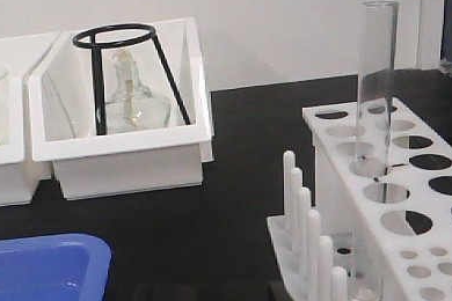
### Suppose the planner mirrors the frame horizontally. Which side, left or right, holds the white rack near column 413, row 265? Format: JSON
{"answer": "left"}

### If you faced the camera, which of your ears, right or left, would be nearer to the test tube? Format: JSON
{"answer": "left"}

